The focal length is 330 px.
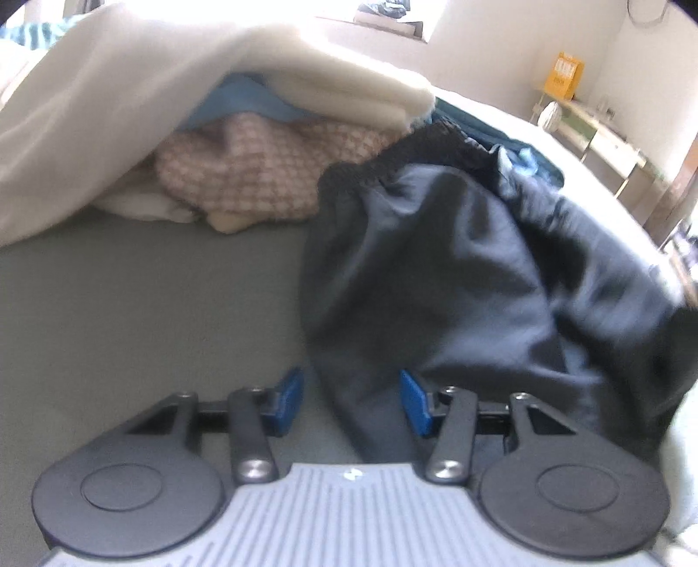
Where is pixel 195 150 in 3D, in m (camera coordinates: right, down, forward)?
(-0.121, -0.121, 0.222)

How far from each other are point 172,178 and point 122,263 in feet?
0.25

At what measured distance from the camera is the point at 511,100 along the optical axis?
148.4 centimetres

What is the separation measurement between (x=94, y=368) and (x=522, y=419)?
210 mm

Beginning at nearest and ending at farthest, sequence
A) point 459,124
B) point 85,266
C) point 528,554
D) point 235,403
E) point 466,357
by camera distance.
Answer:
1. point 528,554
2. point 235,403
3. point 466,357
4. point 85,266
5. point 459,124

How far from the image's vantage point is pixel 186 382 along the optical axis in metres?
0.16

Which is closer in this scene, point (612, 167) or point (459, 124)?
point (459, 124)

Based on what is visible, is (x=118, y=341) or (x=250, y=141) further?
(x=250, y=141)

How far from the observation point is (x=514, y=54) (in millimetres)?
1266

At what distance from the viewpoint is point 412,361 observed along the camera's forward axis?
15.5 cm

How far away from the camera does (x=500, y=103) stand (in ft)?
4.93

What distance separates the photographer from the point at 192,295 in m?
0.20

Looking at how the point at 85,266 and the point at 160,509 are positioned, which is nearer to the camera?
the point at 160,509

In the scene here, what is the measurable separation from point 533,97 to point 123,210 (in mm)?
2133

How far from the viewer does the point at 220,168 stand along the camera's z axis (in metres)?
0.22

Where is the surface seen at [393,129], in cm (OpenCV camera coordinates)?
(4.3, -16.4, 28.1)

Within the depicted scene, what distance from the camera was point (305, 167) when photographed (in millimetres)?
266

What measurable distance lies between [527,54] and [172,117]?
6.574 feet

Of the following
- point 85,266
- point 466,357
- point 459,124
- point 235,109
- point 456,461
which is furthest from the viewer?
point 459,124

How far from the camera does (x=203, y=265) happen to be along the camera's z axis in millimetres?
215

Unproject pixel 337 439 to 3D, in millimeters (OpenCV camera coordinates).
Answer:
(-5, 69, 159)

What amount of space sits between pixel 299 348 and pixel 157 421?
0.12 metres

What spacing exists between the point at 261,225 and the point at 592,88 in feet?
7.79
